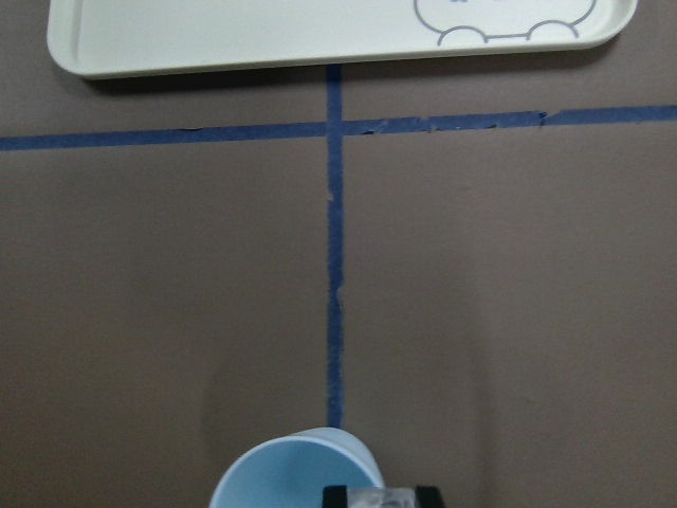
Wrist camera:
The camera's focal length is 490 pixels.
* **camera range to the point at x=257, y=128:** 316 millimetres
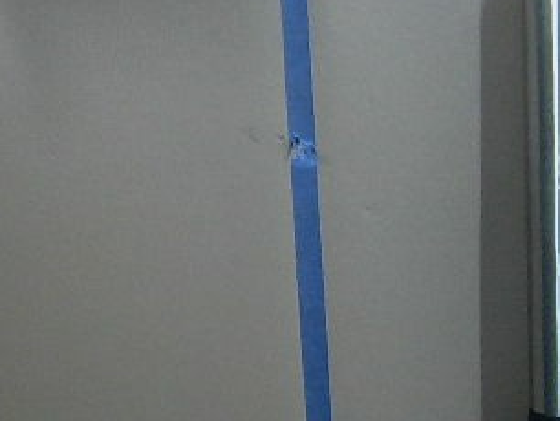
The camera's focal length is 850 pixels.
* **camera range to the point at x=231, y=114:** 318 millimetres
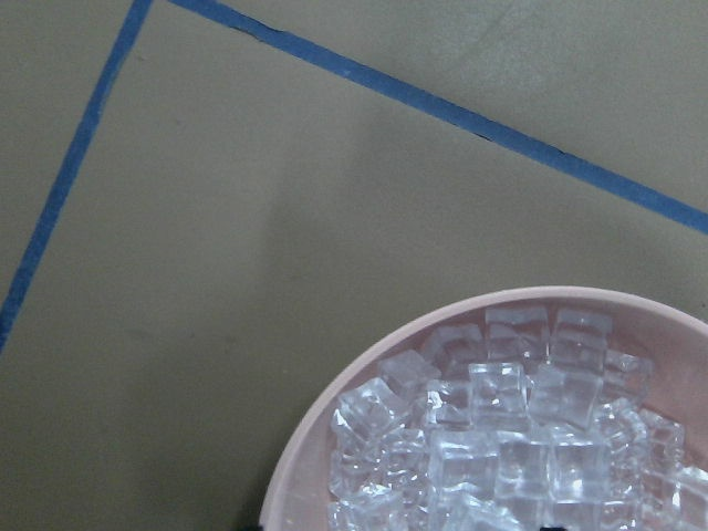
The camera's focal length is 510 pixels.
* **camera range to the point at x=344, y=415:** 216 millimetres
